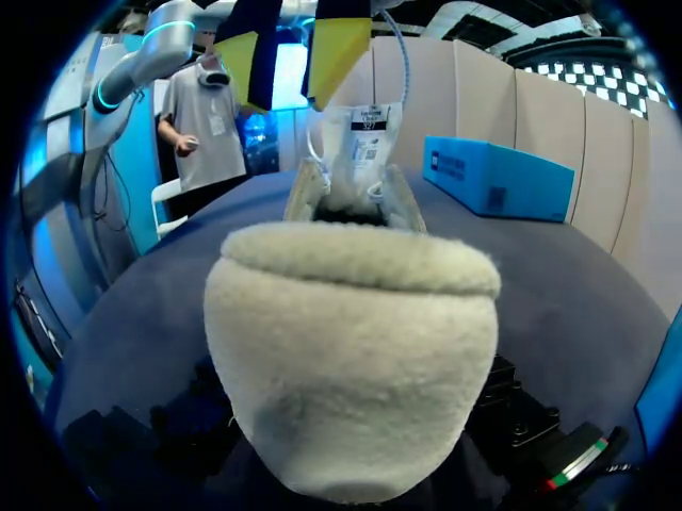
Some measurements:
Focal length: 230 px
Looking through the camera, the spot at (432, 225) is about 33.5 centimetres away.
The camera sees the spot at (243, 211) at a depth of 43.1 centimetres.
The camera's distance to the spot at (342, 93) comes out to 150.6 centimetres.
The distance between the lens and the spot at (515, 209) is 36.5 centimetres.
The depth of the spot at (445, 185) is 50.5 centimetres.
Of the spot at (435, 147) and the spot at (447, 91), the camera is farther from the spot at (447, 91).
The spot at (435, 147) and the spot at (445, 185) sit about 13.3 centimetres from each other.
